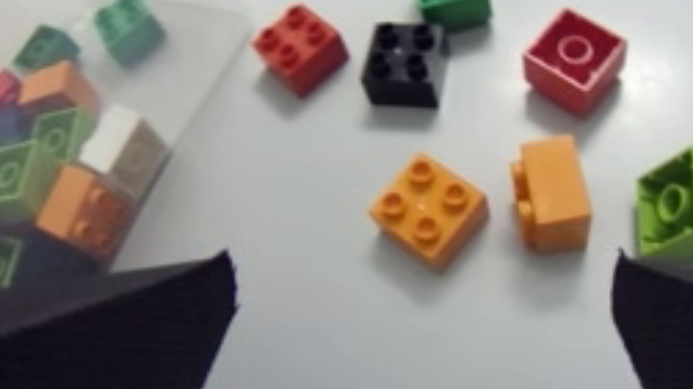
1. State whether the orange brick at (432, 211) lies to the right or left of the green brick at (683, 188) as seen in the image.
left
2. Does the orange brick at (432, 211) measure over 0.07 metres across? (Y/N)
N
